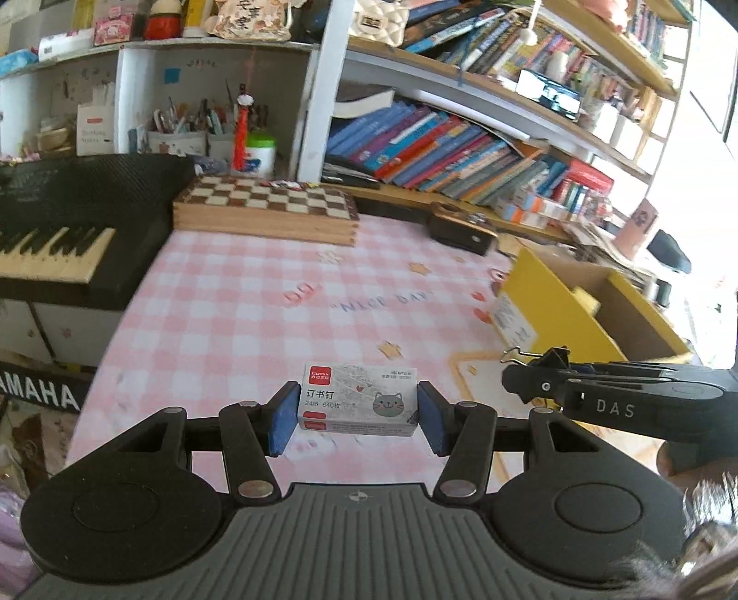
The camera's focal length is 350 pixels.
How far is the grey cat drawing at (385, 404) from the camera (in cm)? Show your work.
Actual size ≈ 1.3 cm
Endpoints: (373, 404), (403, 405)
Apparent size = √((403 - 373)² + (405 - 404)²) = 30 px
Distance from the camera = focal length × actual size / apparent size = 350 × 1.3 / 30 = 15.2 cm
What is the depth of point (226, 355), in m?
0.316
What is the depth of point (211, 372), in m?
0.296
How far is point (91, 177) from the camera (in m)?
0.455
